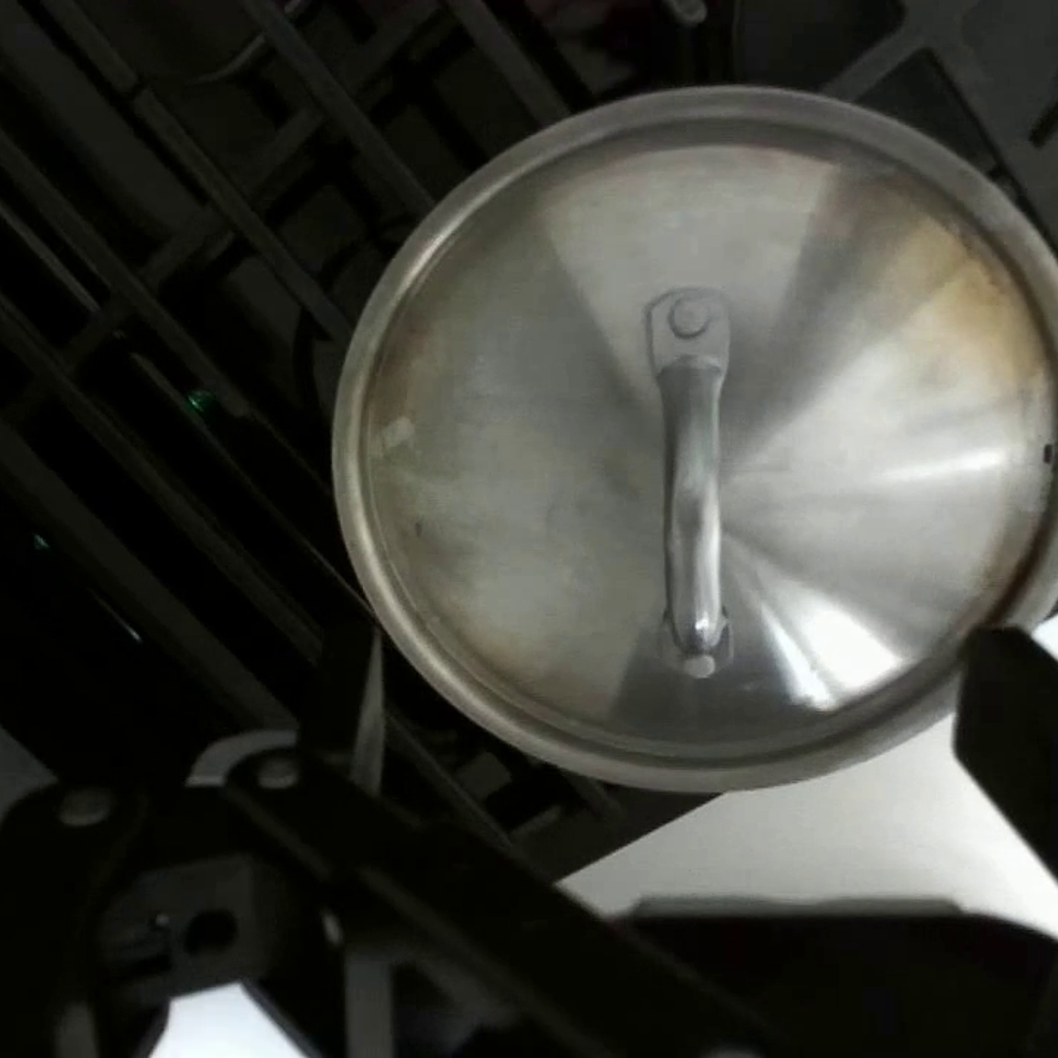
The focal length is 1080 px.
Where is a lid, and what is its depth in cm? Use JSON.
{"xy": [714, 445], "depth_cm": 26.1}
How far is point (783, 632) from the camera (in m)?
0.280
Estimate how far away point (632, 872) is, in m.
0.467
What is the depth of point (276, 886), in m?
0.113
